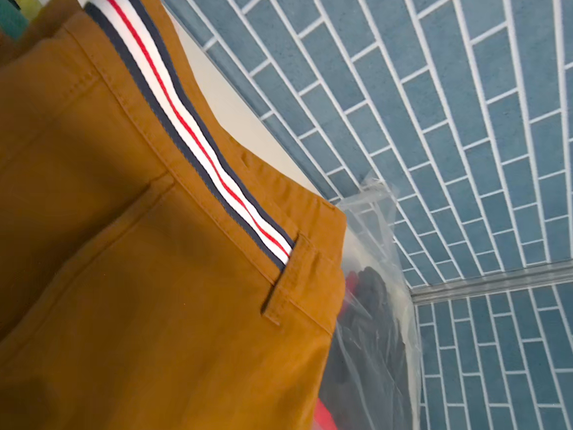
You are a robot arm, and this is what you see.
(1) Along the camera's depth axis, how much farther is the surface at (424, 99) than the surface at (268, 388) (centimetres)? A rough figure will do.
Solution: 35 centimeters.
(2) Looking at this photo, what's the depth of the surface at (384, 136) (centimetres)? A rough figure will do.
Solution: 55 centimeters.
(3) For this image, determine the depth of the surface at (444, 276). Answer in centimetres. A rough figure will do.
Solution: 87 centimeters.
